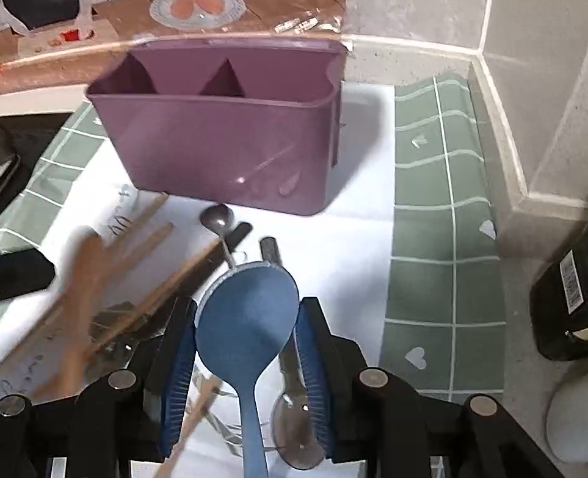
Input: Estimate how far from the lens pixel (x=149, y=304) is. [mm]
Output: 255mm from the camera.
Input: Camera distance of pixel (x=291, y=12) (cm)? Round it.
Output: I'd say 34cm.
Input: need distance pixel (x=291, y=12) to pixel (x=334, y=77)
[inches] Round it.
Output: I get 7in.
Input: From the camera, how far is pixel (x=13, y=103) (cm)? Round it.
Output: 45cm from the camera.
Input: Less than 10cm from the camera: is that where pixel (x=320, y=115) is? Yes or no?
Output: no
